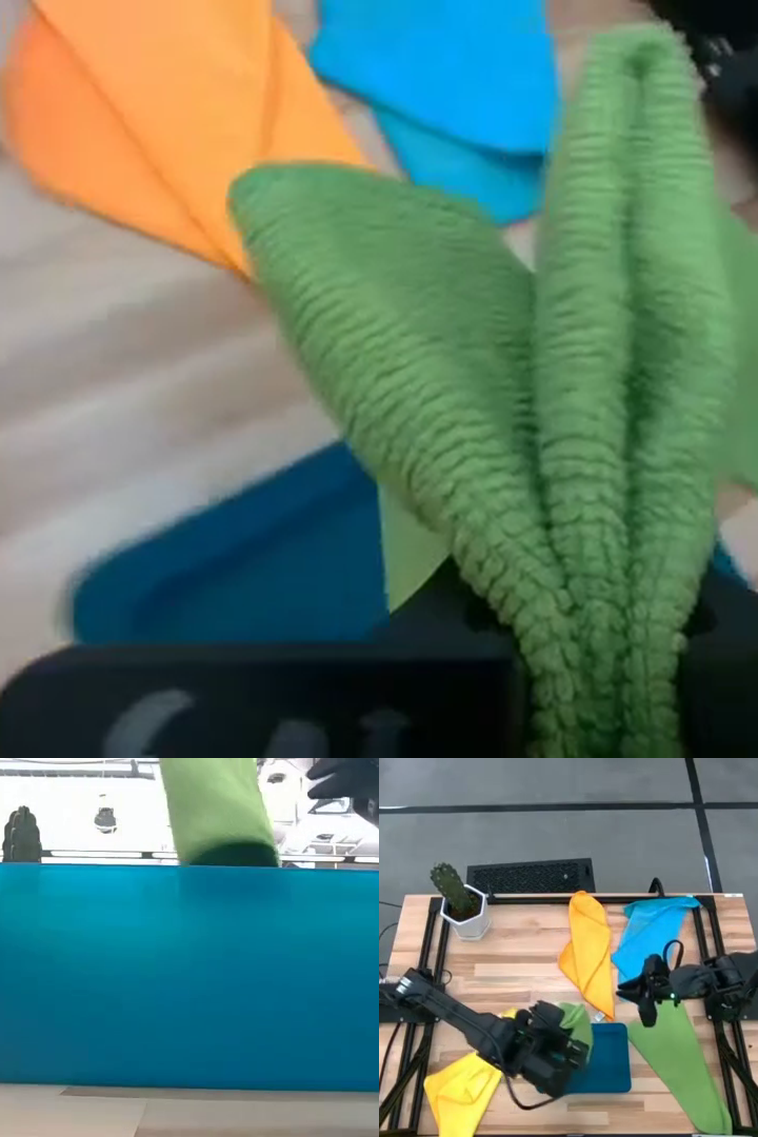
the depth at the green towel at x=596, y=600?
Maybe 2.4 inches.
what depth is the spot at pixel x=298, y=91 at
I'd estimate 16.5 inches.
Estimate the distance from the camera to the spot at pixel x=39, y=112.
Its depth is about 15.0 inches.
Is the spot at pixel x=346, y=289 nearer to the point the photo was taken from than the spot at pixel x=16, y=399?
Yes.
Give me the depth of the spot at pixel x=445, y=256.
Depth: 3.5 inches.
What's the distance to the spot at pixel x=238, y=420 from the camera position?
Depth: 14.0 inches.
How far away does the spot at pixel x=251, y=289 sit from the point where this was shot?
Depth: 14.9 inches.
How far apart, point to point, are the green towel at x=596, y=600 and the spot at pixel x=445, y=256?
They're about 1.9 inches apart.
